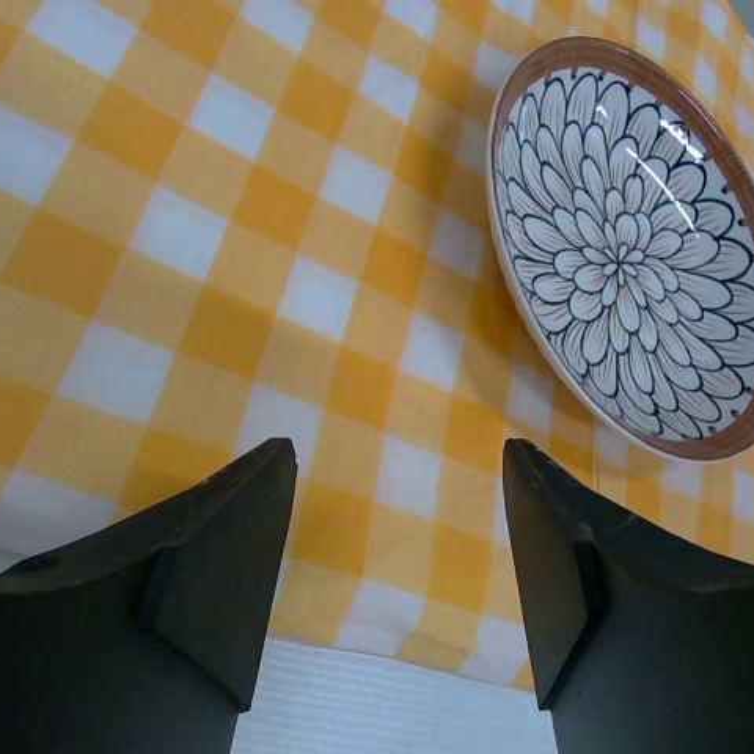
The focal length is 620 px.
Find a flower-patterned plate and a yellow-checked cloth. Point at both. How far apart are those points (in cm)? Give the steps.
Flower-patterned plate: pixel (635, 236), depth ≈ 31.7 cm
Yellow-checked cloth: pixel (209, 234), depth ≈ 20.3 cm
Offset in the image plane ≈ 18.1 cm
Depth offset = 31.7 - 20.3 = 11.4 cm
Total distance = √(offset in the image plane² + depth offset²) = √(18.1² + 11.4²) = 21.4 cm
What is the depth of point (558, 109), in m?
0.29
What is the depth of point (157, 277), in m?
0.19
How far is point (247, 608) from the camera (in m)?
0.11
